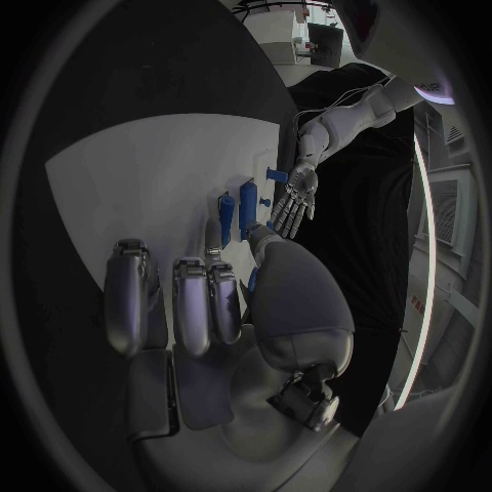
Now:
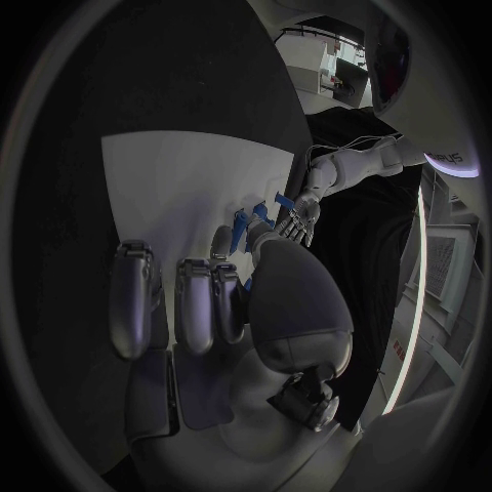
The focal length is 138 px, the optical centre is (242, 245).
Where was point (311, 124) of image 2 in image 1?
[294, 95]
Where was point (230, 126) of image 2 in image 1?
[194, 106]
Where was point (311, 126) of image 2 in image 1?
[294, 97]
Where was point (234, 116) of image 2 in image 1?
[197, 94]
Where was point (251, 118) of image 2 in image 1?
[220, 92]
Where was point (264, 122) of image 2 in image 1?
[237, 95]
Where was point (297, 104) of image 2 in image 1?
[273, 71]
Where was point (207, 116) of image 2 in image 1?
[162, 102]
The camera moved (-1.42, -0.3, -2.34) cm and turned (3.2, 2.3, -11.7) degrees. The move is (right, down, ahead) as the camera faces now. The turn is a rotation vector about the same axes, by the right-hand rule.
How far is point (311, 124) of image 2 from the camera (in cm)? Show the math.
In image 1: (294, 95)
Lens distortion: too large to triangulate
Depth ≈ 106.6 cm
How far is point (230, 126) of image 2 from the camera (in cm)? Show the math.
In image 1: (194, 106)
Lens distortion: too large to triangulate
Depth ≈ 12.6 cm
